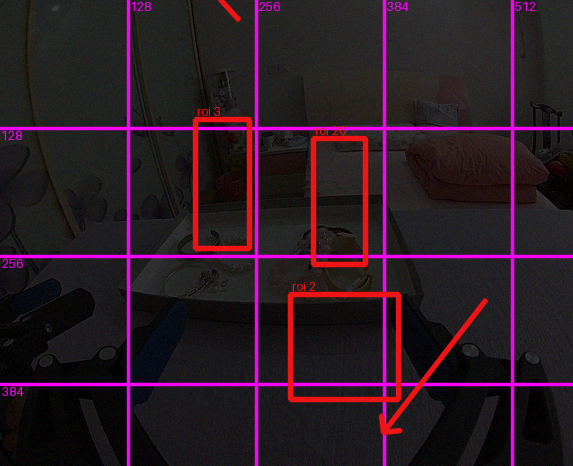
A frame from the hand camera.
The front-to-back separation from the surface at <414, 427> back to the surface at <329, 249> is 13 cm.
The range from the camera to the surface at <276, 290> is 27 cm.
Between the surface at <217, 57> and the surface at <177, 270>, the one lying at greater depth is the surface at <217, 57>.
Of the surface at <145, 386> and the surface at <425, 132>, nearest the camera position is the surface at <145, 386>.
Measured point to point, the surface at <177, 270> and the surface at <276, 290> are 14 cm apart.
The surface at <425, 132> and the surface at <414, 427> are 201 cm apart.
